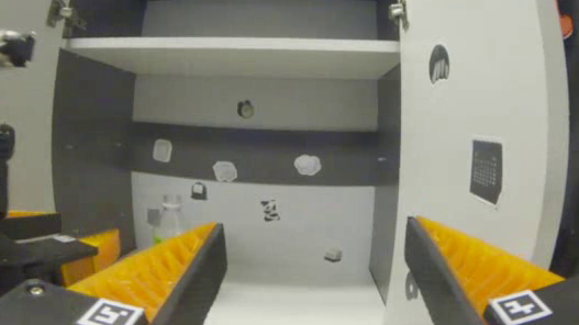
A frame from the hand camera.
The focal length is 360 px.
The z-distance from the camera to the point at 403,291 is 14.5 in.
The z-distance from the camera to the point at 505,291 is 3.5 in.
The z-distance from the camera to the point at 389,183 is 20.6 in.
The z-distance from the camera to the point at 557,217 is 5.3 in.
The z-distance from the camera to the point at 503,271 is 3.9 in.
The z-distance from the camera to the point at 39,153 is 15.3 in.
